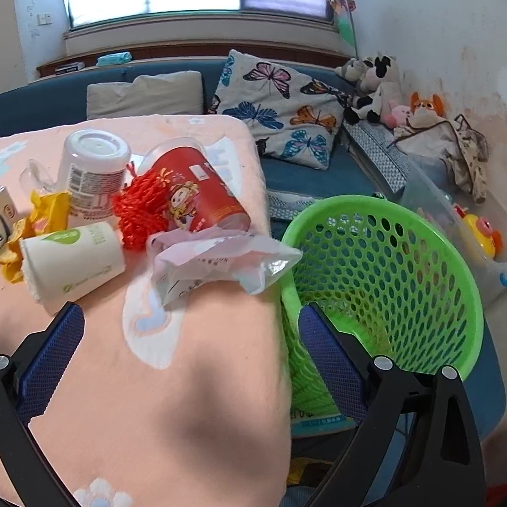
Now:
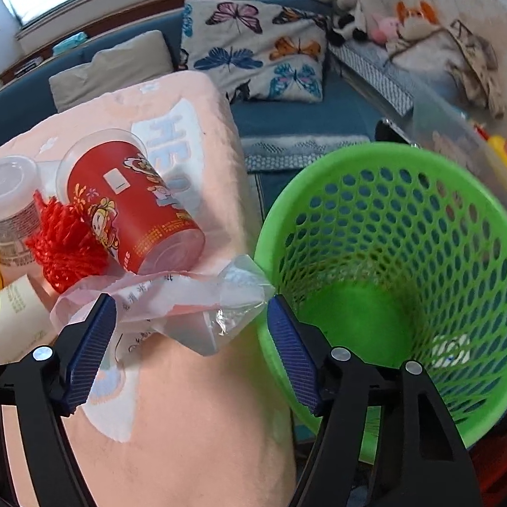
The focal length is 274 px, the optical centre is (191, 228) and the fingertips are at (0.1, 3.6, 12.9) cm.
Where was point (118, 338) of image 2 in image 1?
[173, 284]
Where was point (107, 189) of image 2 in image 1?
[192, 176]
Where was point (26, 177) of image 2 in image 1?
[123, 150]
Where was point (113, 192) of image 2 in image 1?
[197, 179]
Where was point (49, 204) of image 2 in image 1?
[142, 174]
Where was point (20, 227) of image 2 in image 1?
[106, 185]
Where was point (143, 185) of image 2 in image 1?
[217, 181]
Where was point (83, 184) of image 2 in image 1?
[170, 169]
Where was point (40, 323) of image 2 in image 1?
[112, 258]
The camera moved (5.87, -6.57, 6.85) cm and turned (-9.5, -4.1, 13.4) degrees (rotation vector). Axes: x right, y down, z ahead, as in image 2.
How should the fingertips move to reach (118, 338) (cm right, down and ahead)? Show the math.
Match in image 1: (173, 284)
Lens distortion: too large to triangulate
Depth by eye ≈ 17.4 cm
Right of the camera ≈ -5.0 cm
Down from the camera ≈ 7.7 cm
Offset = (right, down, depth) − fingertips = (-5.0, 7.7, 17.4) − (0.1, 3.6, 12.9) = (-5.1, 4.1, 4.5) cm
Is that point where the fingertips would close? no
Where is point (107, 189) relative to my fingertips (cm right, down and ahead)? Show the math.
Match in image 1: (192, 176)
Lens distortion: small
Corrected for the turn = (192, 176) rotated by (9.5, 4.1, -13.4) degrees = (194, 126)
Shift in x = 194 − 107 = 87 px
Pixels from centre = 194 − 191 = 3 px
Depth = (focal length × move right − pixels from centre × move ahead) ÷ shift = (274 × 5.87 − 3 × 6.85) ÷ 87 = (1608.38 − 20.55) ÷ 87 = 1587.83 ÷ 87 = 18.3 cm
Right of the camera ≈ -5.9 cm
Down from the camera ≈ -2.7 cm
Offset = (right, down, depth) − fingertips = (-5.9, -2.7, 18.3) − (0.1, 3.6, 12.9) = (-6.0, -6.3, 5.4) cm
Is that point where the fingertips would close? no
